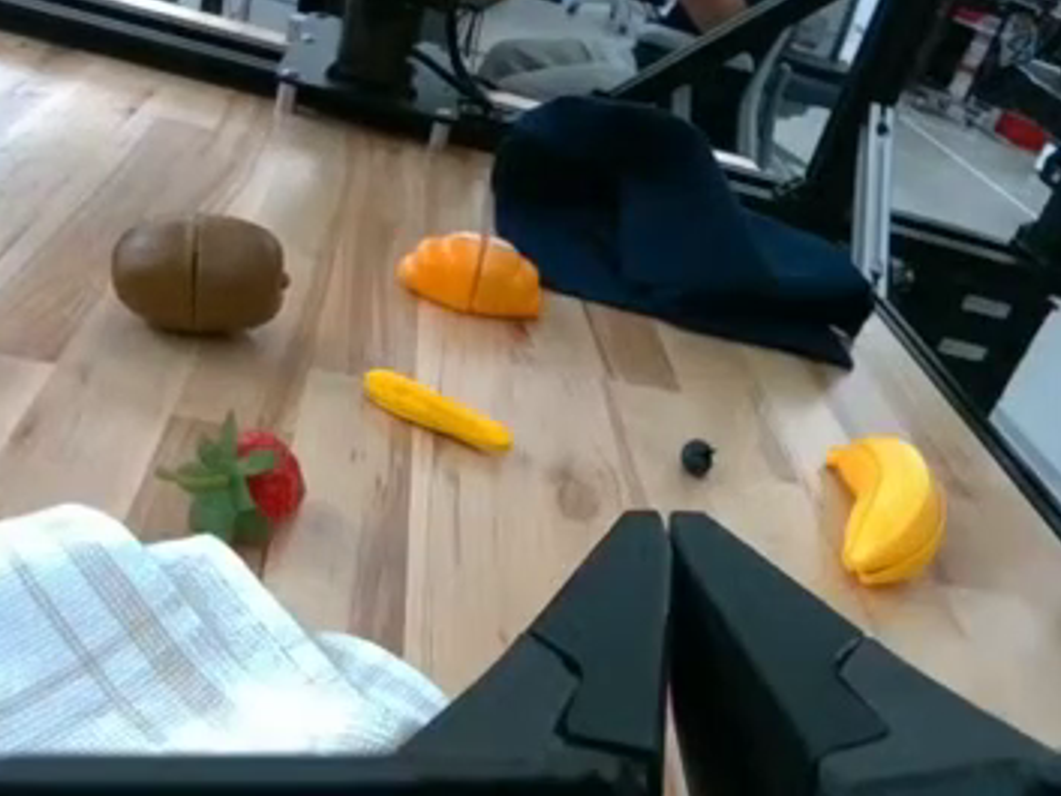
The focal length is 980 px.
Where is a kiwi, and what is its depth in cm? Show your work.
Location: (202, 280)
Edge pixels: (112, 276), (287, 276)
Size in pixels = 287 - 112 = 175 px
Actual size: about 6.5 cm
Depth = focal length * actual size / size in pixels = 980 * 6.5 / 175 = 36.4 cm
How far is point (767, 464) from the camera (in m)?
0.453
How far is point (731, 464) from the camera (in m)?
0.442
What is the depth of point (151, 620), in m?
0.235
